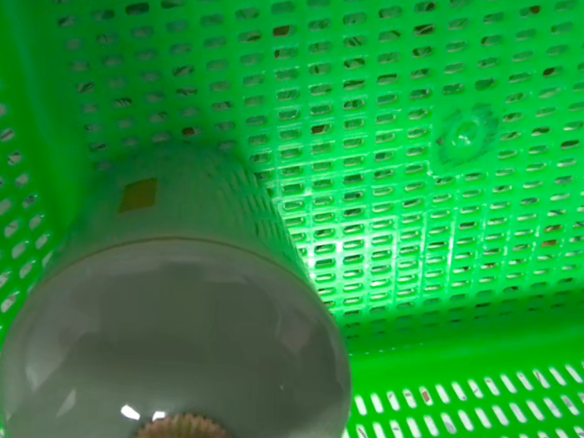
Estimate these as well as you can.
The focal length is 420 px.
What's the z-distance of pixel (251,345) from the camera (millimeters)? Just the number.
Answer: 80
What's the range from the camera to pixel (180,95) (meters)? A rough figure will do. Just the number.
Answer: 0.15
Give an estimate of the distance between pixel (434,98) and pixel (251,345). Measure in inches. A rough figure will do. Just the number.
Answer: 5
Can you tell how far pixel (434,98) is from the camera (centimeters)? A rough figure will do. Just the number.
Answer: 17
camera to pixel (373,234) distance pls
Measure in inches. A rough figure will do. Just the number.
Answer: 7
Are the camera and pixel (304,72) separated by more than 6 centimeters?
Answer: yep
